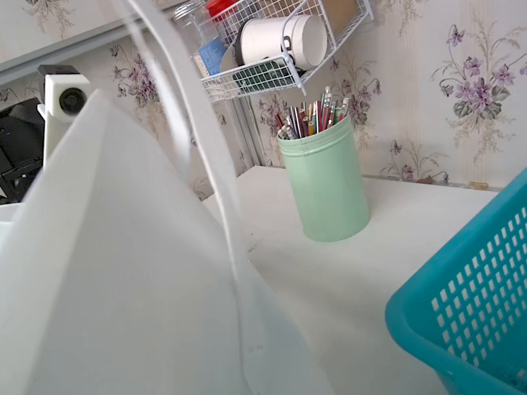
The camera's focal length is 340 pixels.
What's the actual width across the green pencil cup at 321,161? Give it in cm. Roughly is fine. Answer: 10 centimeters
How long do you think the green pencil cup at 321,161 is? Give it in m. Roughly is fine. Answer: 0.15 meters
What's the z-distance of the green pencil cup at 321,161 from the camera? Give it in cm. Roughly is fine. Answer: 45 centimeters
